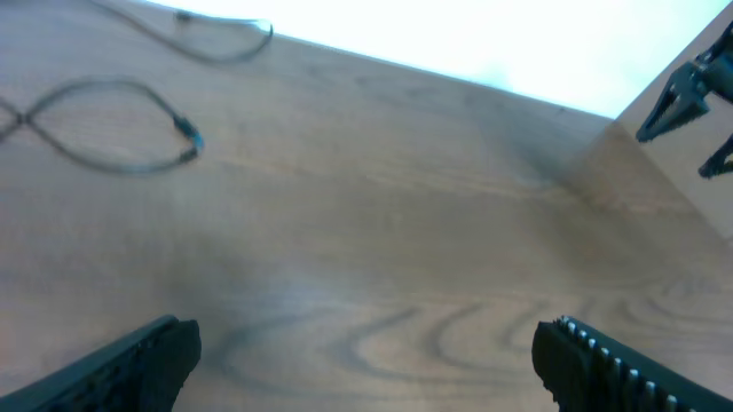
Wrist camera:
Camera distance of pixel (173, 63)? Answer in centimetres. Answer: It's about 50.8 centimetres away.
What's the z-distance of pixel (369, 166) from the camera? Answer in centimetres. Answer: The camera is 52.0 centimetres from pixel (369, 166).
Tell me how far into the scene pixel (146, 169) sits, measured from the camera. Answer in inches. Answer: About 15.2 inches.
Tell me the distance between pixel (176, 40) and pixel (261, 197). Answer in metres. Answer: Roughly 0.311 metres in a straight line.
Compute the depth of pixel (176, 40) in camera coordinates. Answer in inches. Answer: The depth is 21.4 inches.
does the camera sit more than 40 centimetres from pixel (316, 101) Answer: Yes.
